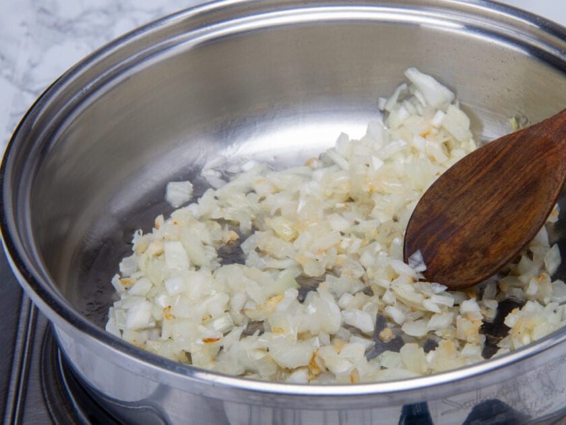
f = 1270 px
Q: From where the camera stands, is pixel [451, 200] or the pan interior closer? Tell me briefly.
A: The nearer one is pixel [451, 200].
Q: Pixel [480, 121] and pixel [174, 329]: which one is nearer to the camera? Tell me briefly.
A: Pixel [174, 329], I think.
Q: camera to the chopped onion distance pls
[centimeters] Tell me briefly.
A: 46.3 cm or so.
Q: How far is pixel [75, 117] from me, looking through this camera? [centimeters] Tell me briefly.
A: I'd say 46.9 cm.
